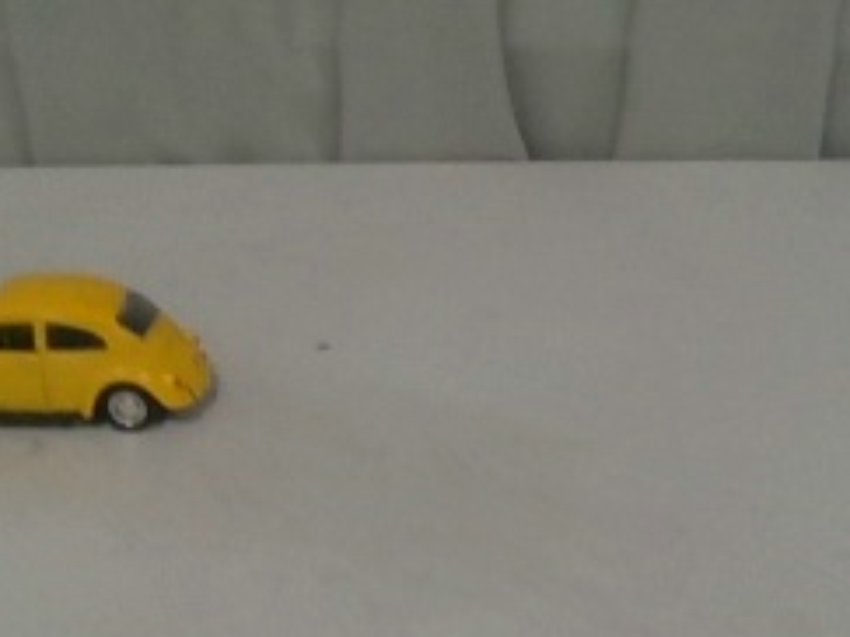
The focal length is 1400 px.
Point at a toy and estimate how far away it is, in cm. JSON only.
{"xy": [68, 344], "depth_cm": 48.2}
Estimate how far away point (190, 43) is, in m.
0.664
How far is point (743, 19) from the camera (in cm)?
65.9
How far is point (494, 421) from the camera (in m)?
0.518
